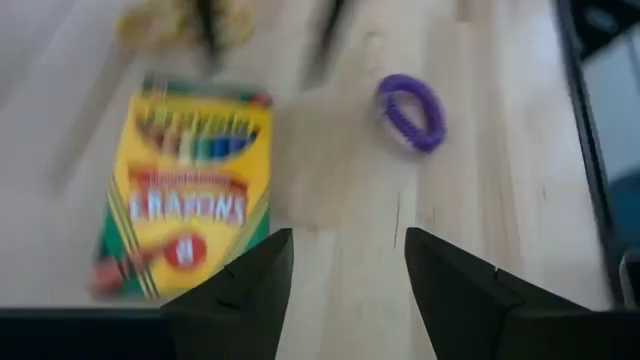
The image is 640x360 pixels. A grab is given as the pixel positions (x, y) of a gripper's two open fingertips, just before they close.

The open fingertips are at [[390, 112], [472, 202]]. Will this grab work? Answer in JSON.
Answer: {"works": false, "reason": "finger_hits_object"}

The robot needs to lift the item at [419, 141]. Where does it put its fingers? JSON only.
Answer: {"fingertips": [[367, 74], [453, 152]]}

